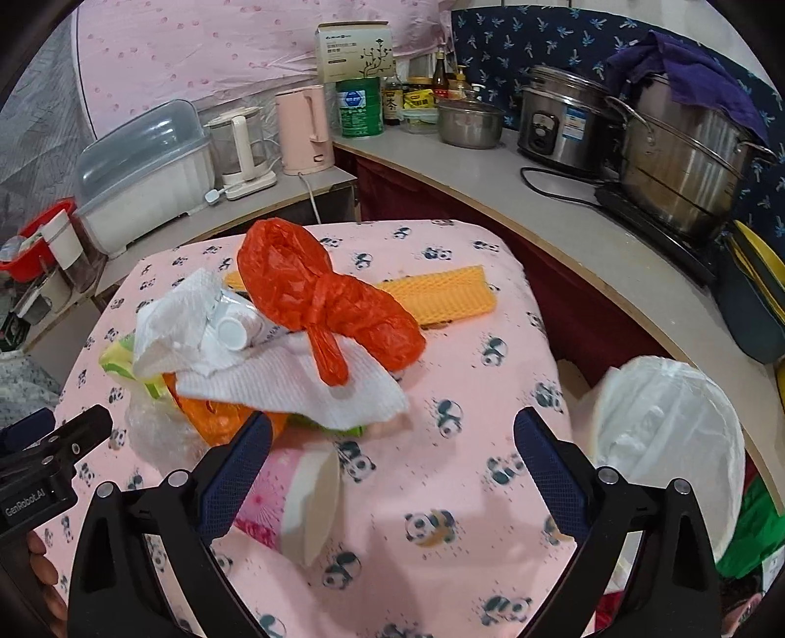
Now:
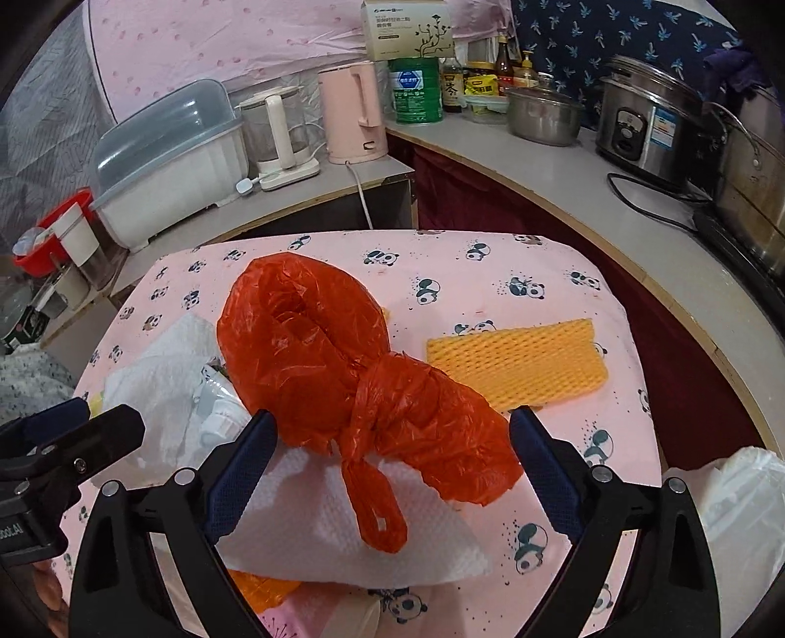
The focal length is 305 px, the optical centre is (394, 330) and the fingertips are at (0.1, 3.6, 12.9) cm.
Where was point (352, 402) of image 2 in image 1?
[313, 292]
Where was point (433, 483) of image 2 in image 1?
[363, 343]
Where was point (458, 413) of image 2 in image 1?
[373, 299]
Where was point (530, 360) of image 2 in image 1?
[434, 294]
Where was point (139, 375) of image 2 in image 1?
[168, 302]
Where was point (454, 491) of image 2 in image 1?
[374, 347]
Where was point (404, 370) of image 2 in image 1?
[342, 278]
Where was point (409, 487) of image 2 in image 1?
[350, 347]
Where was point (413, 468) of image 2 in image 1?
[351, 337]
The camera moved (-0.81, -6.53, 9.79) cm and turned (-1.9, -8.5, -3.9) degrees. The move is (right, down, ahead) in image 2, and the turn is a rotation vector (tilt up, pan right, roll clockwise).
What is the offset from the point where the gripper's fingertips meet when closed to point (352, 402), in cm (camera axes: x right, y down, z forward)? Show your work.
Same point in image 1: (313, 292)
Lens distortion: small
With the camera's turn undone = (313, 292) rotated by (1.9, 8.5, 3.9) degrees = (363, 279)
Disparity in y = 279 - 402 = -123 px
Pixels from centre = 279 - 330 = -51 px
Depth = (focal length × move down - pixels from centre × move ahead) / disparity = (305 × (-6.53) - (-51) × 9.79) / (-123) = (-1991.65 - (-499.29)) / (-123) = -1492.36 / (-123) = 12.1 cm
Right of the camera = (x - centre x) × depth / focal length = (352 - 394) × 12.1 / 305 = -1.7 cm
Down from the camera = (y - centre y) × depth / focal length = (402 - 330) × 12.1 / 305 = 2.9 cm
From the fingertips = (right, down, depth) - fingertips = (-1.7, 2.9, 12.1) - (0.1, 3.6, 12.9) = (-1.8, -0.7, -0.8) cm
Between the fingers? yes
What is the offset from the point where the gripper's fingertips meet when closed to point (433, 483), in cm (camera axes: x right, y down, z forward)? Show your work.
Same point in image 1: (363, 343)
Lens distortion: too large to triangulate
Depth ≈ 11.9 cm
Right of the camera ≈ 1.7 cm
Down from the camera ≈ 6.6 cm
From the fingertips = (right, down, depth) - fingertips = (1.7, 6.6, 11.9) - (0.1, 3.6, 12.9) = (1.6, 3.0, -1.0) cm
Between the fingers? no
